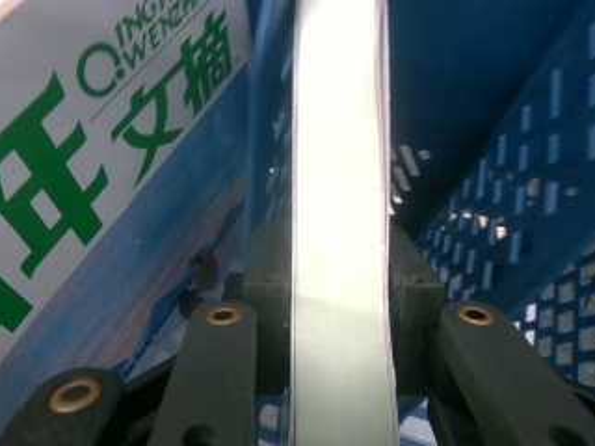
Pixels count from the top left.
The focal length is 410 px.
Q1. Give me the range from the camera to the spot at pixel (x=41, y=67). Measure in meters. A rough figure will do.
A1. Roughly 0.10 meters.

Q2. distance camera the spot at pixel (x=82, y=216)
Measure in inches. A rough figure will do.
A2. I'd say 5 inches.

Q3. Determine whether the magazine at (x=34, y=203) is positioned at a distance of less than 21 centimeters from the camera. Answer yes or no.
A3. Yes.

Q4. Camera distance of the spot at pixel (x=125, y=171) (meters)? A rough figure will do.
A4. Approximately 0.14 meters.

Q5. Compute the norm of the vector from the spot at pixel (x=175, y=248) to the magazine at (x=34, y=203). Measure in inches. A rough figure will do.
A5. Approximately 3 inches.

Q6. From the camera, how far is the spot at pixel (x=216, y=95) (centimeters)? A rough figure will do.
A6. That's 17 centimeters.

